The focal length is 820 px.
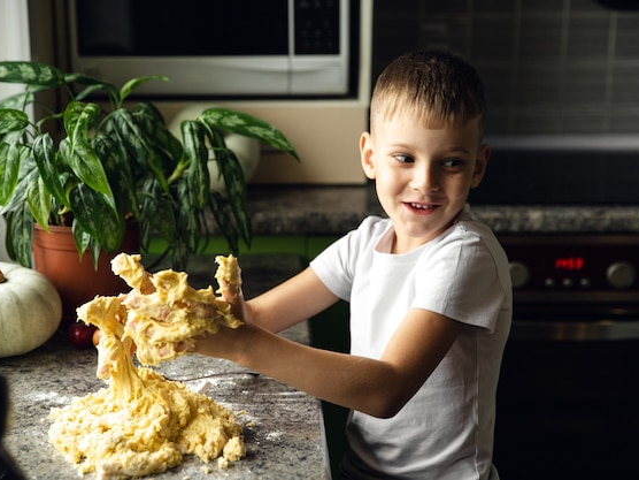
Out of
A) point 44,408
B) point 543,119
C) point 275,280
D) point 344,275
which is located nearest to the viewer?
point 44,408

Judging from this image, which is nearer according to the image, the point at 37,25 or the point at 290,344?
the point at 290,344

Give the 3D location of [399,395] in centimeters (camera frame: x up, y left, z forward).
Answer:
(-19, -10, 103)

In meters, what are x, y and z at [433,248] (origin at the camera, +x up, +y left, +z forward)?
(-0.01, -0.16, 1.15)

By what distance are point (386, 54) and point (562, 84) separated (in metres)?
0.54

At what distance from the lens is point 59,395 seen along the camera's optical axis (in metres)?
1.11

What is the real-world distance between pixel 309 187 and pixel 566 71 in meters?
0.90

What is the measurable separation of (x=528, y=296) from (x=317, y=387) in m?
0.94

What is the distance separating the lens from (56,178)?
3.82ft

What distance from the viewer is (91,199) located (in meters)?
1.22

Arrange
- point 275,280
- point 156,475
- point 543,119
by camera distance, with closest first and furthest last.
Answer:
1. point 156,475
2. point 275,280
3. point 543,119

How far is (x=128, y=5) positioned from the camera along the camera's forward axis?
1981 millimetres

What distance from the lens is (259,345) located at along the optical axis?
38.4 inches

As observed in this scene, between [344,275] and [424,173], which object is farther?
[344,275]

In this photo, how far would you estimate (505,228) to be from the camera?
179 cm

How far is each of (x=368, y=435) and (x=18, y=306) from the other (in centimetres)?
55

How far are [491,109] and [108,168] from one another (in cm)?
149

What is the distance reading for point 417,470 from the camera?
1.18m

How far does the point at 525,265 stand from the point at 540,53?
0.88 metres

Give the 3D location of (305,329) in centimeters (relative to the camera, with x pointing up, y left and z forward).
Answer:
(-15, 2, 138)

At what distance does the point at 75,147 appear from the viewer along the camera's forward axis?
3.85ft

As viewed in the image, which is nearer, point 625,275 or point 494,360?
point 494,360

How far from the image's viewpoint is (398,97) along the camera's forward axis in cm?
111
